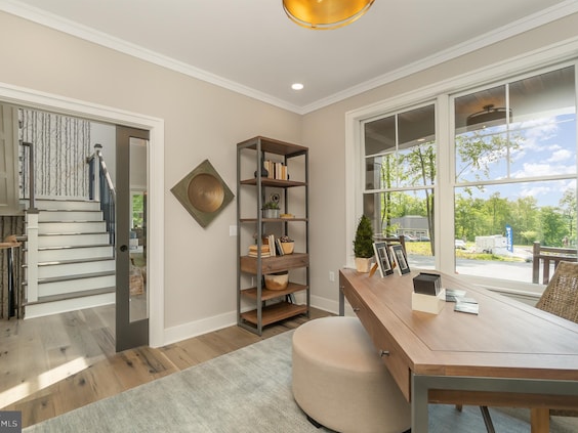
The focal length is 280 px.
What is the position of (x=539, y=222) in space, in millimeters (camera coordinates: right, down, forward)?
(1997, 49, 2318)

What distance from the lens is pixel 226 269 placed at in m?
3.16

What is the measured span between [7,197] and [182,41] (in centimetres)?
307

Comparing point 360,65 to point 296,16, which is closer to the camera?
point 296,16

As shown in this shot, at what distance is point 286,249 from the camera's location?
335 centimetres

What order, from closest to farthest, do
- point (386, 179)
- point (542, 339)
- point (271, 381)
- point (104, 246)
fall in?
point (542, 339) → point (271, 381) → point (386, 179) → point (104, 246)

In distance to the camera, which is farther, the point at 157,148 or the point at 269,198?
the point at 269,198

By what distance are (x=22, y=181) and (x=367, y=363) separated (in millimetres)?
5549

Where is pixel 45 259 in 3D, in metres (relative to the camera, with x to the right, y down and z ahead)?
(-3.29, 0.58, 3.66)

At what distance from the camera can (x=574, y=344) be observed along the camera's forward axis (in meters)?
1.02

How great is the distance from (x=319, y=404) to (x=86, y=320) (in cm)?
304

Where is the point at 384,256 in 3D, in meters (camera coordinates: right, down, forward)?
(0.71, 0.30, 2.13)

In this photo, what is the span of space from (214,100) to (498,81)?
2692 mm

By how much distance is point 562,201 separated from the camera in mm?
2238

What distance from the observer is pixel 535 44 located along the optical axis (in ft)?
7.37

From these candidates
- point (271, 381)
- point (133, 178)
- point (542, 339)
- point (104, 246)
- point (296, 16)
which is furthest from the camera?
point (104, 246)

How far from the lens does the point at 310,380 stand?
158 cm

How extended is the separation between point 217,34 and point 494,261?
10.1 ft

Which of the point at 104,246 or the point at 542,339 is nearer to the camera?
the point at 542,339

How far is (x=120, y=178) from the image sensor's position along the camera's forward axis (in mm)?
2461

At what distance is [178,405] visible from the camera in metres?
1.78

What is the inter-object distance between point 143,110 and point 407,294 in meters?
2.63

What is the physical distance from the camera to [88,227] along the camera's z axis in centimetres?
435
